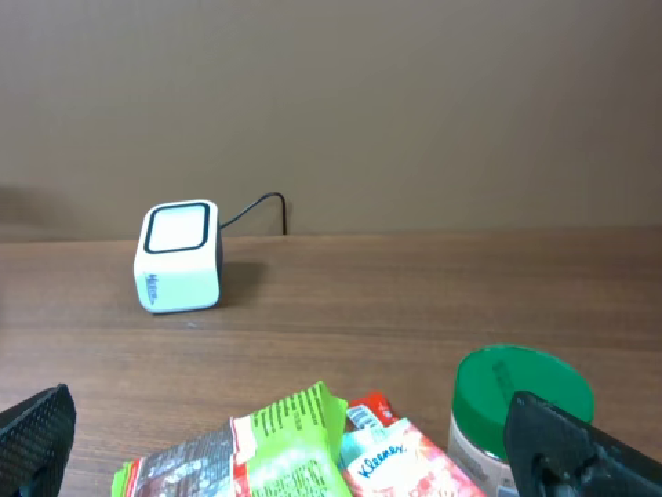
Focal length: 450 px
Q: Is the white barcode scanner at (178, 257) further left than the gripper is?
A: yes
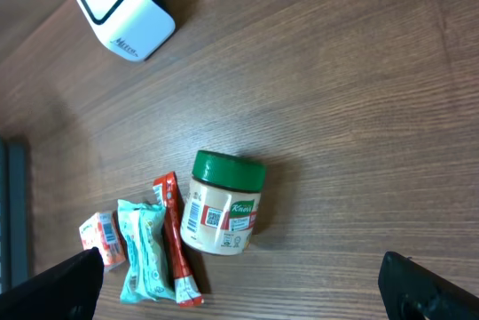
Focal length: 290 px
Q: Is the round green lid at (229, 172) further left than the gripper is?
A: yes
